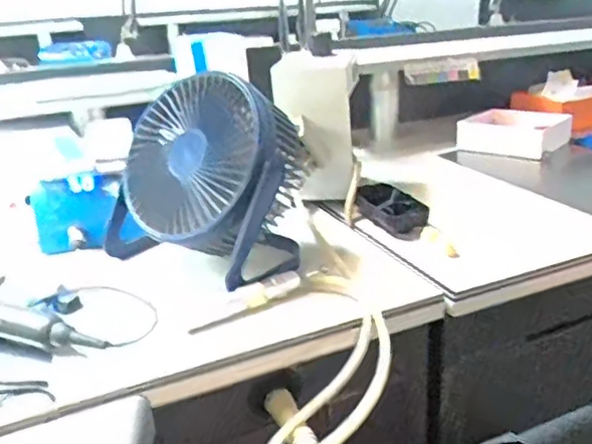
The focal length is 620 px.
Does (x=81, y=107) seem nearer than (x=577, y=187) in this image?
Yes

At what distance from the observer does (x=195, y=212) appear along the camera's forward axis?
54.9 centimetres

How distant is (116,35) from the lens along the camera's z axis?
6.983 ft

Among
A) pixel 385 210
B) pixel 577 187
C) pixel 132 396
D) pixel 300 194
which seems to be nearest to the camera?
pixel 132 396

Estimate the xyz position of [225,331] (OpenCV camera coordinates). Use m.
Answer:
(-0.057, 0.090, 0.505)

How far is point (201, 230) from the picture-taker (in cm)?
53.9

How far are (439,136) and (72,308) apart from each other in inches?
26.16

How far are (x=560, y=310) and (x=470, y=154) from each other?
0.901 feet

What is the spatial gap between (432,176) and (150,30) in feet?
5.173

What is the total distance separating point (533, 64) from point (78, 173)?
820 mm

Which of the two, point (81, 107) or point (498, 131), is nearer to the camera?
point (81, 107)

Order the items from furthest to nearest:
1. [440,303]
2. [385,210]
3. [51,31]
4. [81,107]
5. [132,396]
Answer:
[51,31], [81,107], [385,210], [440,303], [132,396]

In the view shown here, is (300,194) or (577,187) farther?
(577,187)

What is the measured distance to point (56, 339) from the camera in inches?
18.35

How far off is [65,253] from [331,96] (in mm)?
329

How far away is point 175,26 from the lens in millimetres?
2108

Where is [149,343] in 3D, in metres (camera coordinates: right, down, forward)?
(-0.115, 0.095, 0.489)

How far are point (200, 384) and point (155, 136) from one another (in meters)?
0.255

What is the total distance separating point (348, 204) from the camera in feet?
2.340

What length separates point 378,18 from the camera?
243.8cm

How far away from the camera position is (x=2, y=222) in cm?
66.1

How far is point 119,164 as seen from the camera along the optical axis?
65.8 centimetres

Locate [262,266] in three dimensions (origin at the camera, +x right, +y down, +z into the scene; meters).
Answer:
(-0.033, 0.045, 0.623)
